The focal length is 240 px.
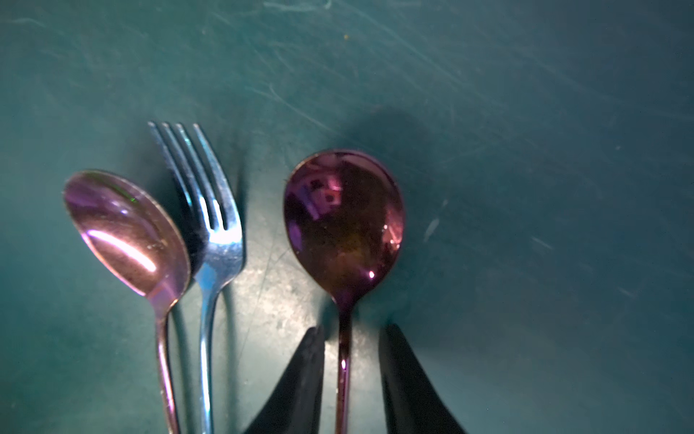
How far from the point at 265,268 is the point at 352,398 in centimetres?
6.4

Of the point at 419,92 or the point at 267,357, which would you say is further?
the point at 267,357

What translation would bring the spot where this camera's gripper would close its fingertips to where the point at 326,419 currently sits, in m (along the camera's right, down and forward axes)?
(-0.009, 0.034, 0.011)

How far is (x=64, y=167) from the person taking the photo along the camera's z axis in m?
0.100

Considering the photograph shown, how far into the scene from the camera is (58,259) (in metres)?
0.108

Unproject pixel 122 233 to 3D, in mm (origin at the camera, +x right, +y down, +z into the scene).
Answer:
(-79, 7, 87)

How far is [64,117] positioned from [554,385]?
216mm

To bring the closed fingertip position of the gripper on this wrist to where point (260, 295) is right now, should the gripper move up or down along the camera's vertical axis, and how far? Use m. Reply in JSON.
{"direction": "up", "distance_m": 0.019}

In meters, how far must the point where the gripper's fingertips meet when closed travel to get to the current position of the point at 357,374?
0.015

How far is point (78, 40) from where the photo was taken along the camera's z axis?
0.091 metres

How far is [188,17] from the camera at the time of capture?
3.37 inches

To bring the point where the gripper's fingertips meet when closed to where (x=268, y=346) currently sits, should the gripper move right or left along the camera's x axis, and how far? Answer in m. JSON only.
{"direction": "left", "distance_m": 0.034}

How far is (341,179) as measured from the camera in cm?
7.4

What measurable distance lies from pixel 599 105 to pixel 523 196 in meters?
0.034

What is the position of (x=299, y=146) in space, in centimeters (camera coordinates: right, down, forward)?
(-1.7, -2.2, 8.9)

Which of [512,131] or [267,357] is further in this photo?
[267,357]

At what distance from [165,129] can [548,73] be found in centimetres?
13.5

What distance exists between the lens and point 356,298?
85 mm

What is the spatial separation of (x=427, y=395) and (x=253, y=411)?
0.287 feet

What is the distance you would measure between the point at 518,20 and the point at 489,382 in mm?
120

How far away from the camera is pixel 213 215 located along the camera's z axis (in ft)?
0.298

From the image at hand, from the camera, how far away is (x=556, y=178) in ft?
0.268

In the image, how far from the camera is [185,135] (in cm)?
9.0

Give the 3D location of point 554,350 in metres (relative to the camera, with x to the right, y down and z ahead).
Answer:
(0.079, 0.049, 0.091)
